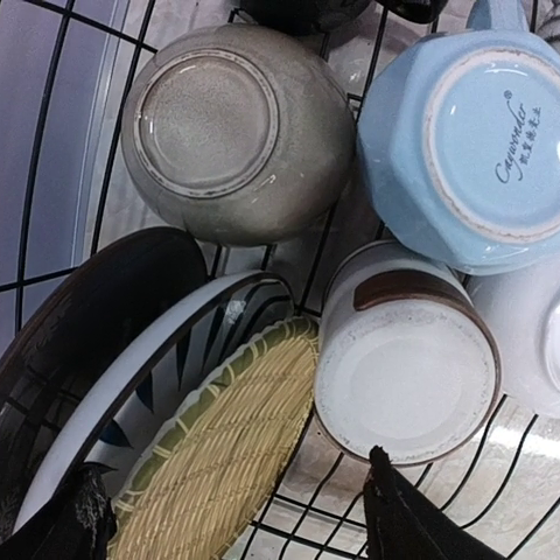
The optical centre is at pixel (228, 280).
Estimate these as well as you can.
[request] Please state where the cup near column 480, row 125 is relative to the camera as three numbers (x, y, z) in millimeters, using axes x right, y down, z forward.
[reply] [58, -36, 79]
